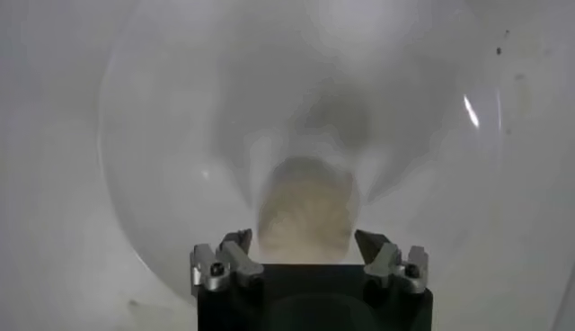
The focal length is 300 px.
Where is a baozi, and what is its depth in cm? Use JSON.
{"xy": [306, 211], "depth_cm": 25.0}
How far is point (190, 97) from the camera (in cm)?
23.1
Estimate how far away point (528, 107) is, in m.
0.268
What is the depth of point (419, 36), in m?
0.242
